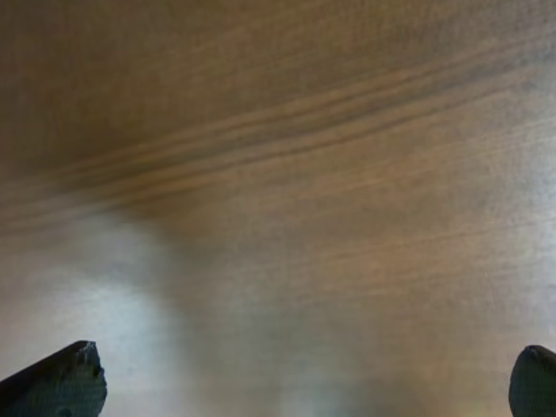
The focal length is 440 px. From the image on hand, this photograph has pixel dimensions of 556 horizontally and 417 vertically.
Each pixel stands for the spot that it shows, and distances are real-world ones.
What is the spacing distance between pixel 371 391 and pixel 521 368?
0.262 metres

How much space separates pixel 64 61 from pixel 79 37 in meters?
0.019

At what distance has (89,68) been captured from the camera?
25.2 centimetres

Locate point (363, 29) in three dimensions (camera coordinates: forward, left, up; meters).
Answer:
(0.202, -0.040, 0.084)

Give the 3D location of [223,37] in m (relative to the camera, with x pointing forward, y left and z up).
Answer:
(0.222, 0.027, 0.086)

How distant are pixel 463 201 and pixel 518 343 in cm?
11.1

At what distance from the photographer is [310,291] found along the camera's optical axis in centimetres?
29.2

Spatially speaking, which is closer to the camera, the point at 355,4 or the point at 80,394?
the point at 80,394

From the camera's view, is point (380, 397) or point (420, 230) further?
point (380, 397)

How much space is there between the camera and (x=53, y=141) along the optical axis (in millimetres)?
286

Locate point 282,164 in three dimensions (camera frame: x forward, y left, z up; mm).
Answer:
(250, -3, 25)

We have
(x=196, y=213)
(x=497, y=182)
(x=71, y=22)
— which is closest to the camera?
(x=497, y=182)

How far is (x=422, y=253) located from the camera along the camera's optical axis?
0.835ft

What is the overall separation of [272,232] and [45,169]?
0.517ft

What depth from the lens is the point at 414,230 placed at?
24.8 centimetres

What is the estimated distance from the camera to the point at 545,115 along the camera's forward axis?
198 millimetres

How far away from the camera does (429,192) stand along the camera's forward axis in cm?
23.4

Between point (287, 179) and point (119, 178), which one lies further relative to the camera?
point (119, 178)

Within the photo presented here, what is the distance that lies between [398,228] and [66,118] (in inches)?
8.25

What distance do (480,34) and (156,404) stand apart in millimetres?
394

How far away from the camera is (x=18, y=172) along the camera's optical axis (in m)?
0.307

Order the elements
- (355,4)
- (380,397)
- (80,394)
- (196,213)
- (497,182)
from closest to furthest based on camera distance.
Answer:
(80,394)
(355,4)
(497,182)
(196,213)
(380,397)

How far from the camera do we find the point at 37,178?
12.02 inches
